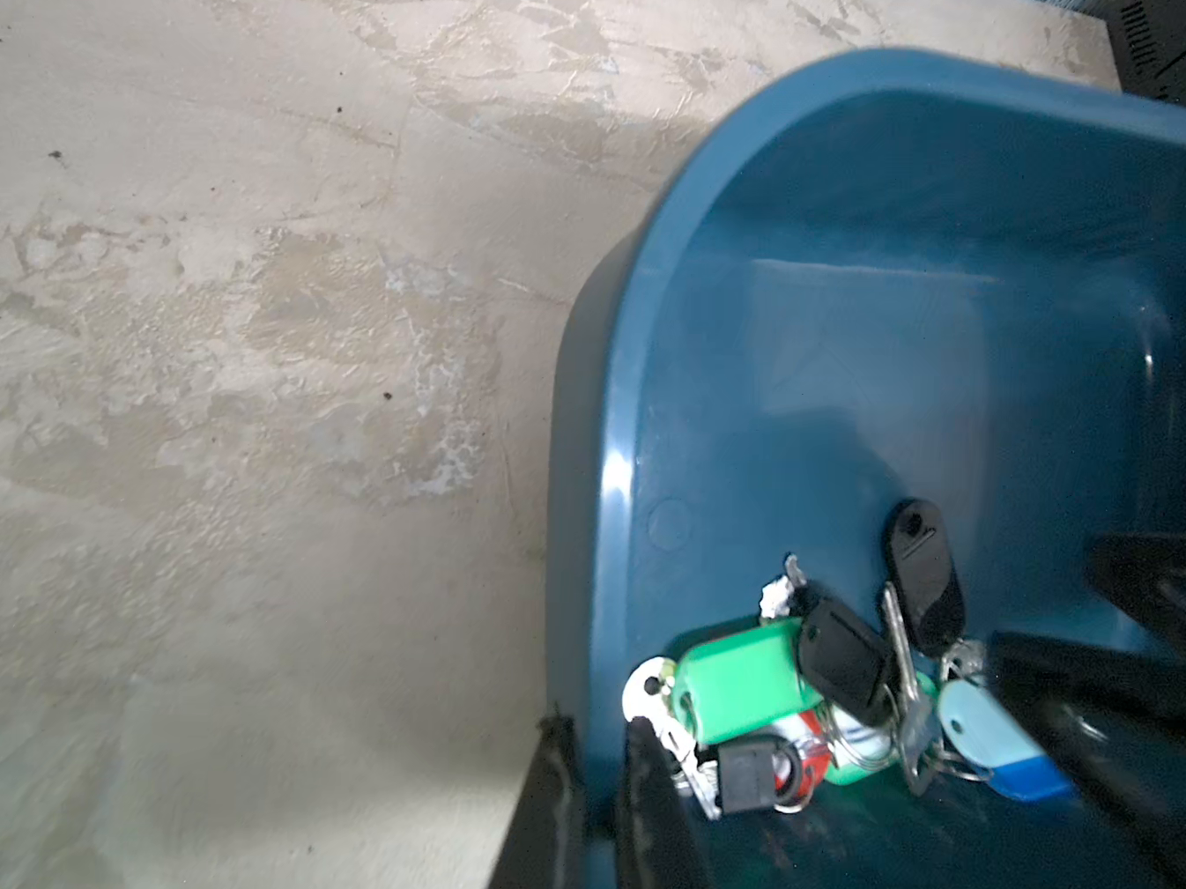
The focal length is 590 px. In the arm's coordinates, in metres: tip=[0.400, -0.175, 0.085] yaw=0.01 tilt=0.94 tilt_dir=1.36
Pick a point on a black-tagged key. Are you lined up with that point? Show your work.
Black-tagged key: at (915, 537)
Going straight down, the gripper lands at: (531, 731)
Error right in the image ≈ 0.115 m
Error up in the image ≈ 0.050 m
Image right, in the arm's axes = (cos(yaw), sin(yaw)) = (cos(0.01), sin(0.01)) = (1.000, 0.010)
Image up, in the arm's axes = (-sin(yaw), cos(yaw)) = (-0.010, 1.000)
Move = error right × image right + error up × image up = 0.115 × (1.000, 0.010) + 0.050 × (-0.010, 1.000) = (0.115, 0.051) m
Target = tip + move = (0.400, -0.175) + (0.115, 0.051) = (0.515, -0.124) m
Distance to move = √(0.115² + 0.051²) = 0.126 m
Lined up (within 0.02 m)? 0.126 ≥ 0.02, so no
